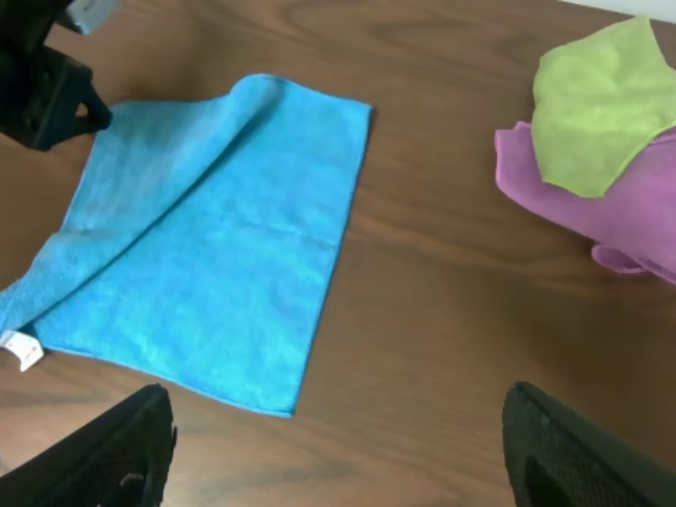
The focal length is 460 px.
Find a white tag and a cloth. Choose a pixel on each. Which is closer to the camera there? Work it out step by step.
White tag: at (21, 349), depth ≈ 35.9 cm
Cloth: at (237, 224), depth ≈ 40.5 cm
Compare the depths: 35.9 < 40.5
Closer: white tag
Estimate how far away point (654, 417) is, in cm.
34.8
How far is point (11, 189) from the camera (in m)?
0.42
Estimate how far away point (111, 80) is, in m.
0.47
